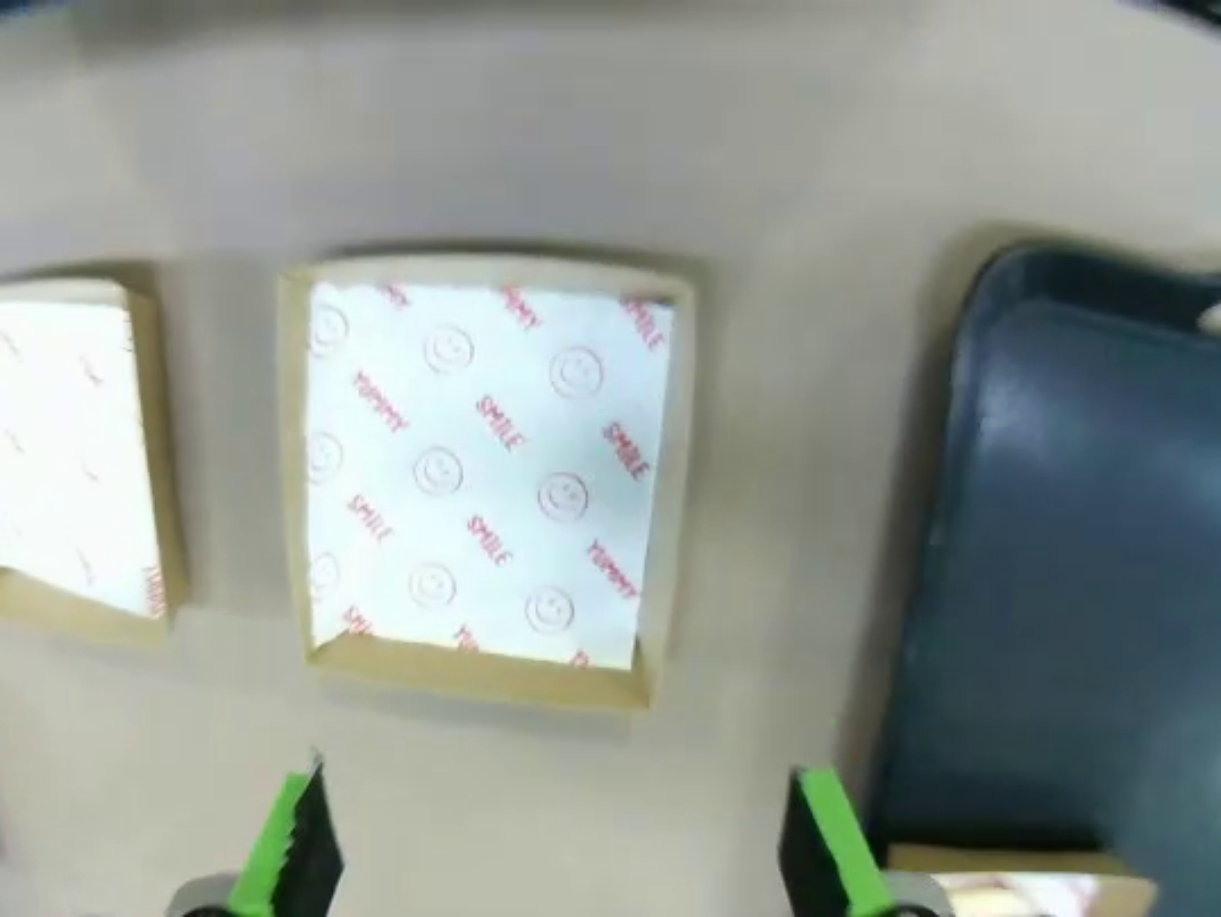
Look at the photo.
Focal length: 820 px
Operator: Sliding the camera sideways to get the black tray near (x=1076, y=704) out of the shot quickest, which way should it move, right or left?
Robot: left
Operator: Should a centred tool travel away from or towards the right side of the frame to grab the paper-lined box near (x=48, y=402)?
Robot: away from
